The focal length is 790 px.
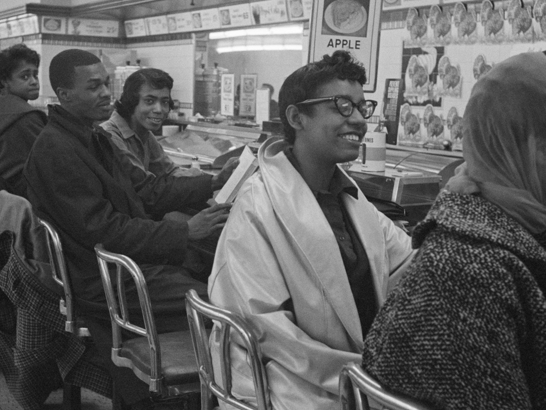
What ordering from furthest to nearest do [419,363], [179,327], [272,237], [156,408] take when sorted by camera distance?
[156,408]
[179,327]
[272,237]
[419,363]

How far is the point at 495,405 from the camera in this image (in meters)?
1.06

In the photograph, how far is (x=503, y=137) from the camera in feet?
3.86

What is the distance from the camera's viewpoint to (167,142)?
7073mm

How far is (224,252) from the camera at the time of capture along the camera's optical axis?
176cm

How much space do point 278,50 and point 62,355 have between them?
181 inches

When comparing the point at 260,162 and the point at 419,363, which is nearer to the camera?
the point at 419,363

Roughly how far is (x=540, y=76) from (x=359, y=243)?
2.76ft

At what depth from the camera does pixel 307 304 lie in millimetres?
1704

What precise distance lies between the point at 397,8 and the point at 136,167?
9.79 feet

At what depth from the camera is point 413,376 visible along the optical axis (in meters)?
1.12

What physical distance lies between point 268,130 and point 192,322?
4.38 meters

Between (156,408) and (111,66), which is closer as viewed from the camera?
(156,408)

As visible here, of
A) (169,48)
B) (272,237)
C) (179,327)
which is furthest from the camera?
(169,48)

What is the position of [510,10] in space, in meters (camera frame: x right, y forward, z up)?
(1.46, 4.92, 1.19)

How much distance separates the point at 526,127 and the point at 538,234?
177mm

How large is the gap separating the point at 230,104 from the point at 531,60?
6.13 metres

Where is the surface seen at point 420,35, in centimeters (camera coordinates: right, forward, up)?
(103, 557, 118)

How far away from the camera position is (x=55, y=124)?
286 cm

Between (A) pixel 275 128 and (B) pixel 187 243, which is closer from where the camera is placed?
(B) pixel 187 243

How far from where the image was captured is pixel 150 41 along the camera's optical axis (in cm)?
919

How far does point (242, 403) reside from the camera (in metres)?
1.70

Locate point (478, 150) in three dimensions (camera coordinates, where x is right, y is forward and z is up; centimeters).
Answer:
(31, 122, 8)
